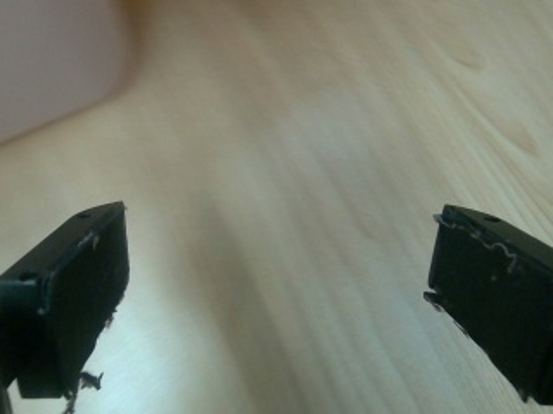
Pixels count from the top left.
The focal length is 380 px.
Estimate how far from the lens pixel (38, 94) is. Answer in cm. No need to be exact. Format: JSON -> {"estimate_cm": 16}
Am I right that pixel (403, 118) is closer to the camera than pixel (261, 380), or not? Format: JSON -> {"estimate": false}
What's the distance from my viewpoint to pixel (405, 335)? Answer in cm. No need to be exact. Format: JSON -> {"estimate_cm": 17}
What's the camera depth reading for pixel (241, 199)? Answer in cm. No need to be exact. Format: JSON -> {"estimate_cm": 17}
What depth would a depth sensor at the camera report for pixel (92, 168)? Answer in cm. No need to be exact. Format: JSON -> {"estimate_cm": 16}
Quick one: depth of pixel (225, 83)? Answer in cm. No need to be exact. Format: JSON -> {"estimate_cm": 17}
